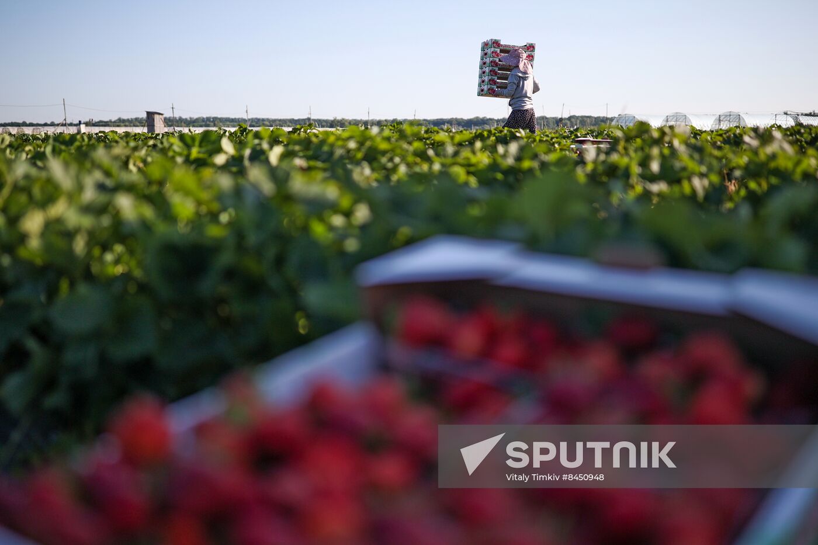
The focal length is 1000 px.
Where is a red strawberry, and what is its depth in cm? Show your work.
Location: (142, 430)
Edges: (133, 397), (151, 464)
Apparent size = sqrt((151 - 133)^2 + (464 - 397)^2) = 69 px
True size ≈ 4.3 cm
Distance = focal length * true size / apparent size = 1000 * 4.3 / 69 = 62.3 cm
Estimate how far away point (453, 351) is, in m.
0.78
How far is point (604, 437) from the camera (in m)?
0.67
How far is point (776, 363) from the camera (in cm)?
76.1
